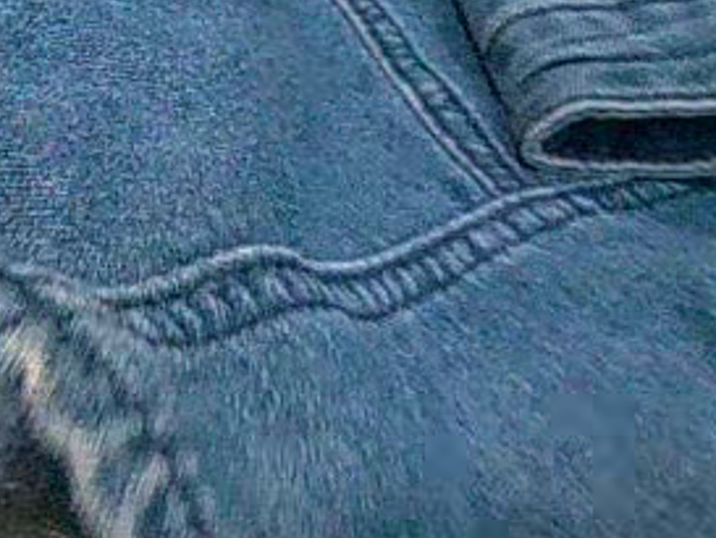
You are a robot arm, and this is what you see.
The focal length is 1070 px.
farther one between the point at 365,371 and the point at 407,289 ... the point at 407,289
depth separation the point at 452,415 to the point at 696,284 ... 35 mm
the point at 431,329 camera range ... 140 mm
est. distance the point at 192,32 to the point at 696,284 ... 82 mm
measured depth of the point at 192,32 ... 147 mm
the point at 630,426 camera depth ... 134 mm
